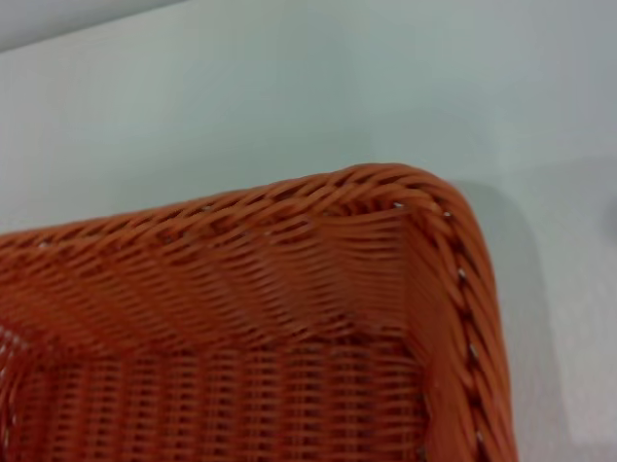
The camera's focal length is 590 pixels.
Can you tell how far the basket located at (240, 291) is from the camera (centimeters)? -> approximately 29.2 centimeters
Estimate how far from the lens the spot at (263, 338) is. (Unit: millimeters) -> approximately 323 millimeters
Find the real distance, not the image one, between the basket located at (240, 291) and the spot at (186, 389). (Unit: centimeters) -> approximately 8.1 centimeters
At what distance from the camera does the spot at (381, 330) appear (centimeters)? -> approximately 30.2 centimeters
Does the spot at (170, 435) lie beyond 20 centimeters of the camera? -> yes
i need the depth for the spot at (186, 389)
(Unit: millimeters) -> approximately 335 millimeters
